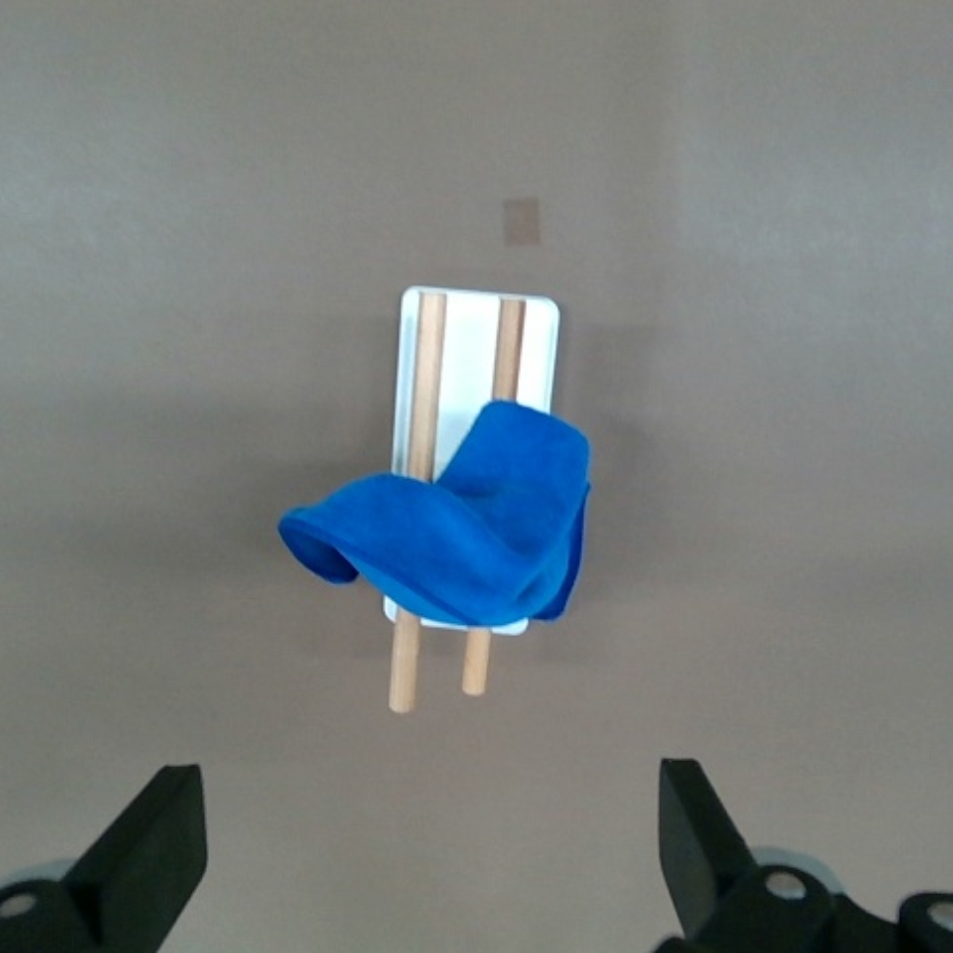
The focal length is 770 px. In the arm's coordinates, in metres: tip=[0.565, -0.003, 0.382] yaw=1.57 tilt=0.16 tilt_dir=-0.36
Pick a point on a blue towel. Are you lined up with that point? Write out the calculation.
Blue towel: at (475, 546)
Where the gripper would land: (490, 496)
Offset right in the image ≈ -0.006 m
Offset up in the image ≈ -0.018 m
Image right, in the arm's axes = (cos(yaw), sin(yaw)) = (cos(1.57), sin(1.57)) = (0.001, 1.000)
Image up, in the arm's axes = (-sin(yaw), cos(yaw)) = (-1.000, 0.001)
Move = offset right × image right + offset up × image up = -0.006 × (0.001, 1.000) + (-0.018) × (-1.000, 0.001) = (0.018, -0.006) m
Target = tip + move = (0.565, -0.003) + (0.018, -0.006) = (0.583, -0.009) m
Length of the move = √(0.018² + (-0.006)²) = 0.019 m
Lined up (within 0.02 m)? 0.019 < 0.02, so yes
